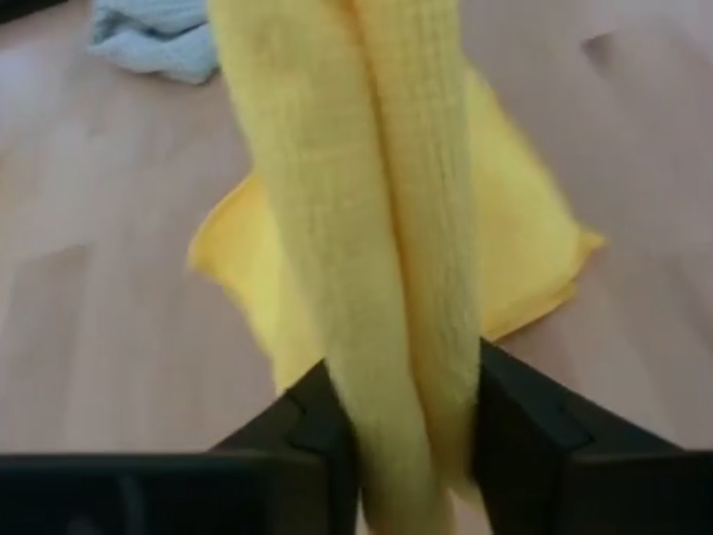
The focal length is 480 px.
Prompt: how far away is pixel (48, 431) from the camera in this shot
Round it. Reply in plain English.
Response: Around 21 cm.

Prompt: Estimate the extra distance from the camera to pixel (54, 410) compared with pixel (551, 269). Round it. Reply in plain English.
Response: Roughly 4 cm farther from the camera.

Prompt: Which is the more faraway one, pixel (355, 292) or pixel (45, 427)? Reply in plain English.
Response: pixel (45, 427)

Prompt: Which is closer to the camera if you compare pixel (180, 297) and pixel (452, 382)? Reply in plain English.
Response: Pixel (452, 382) is closer to the camera.

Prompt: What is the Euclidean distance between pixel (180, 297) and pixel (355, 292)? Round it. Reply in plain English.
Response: Around 19 cm.

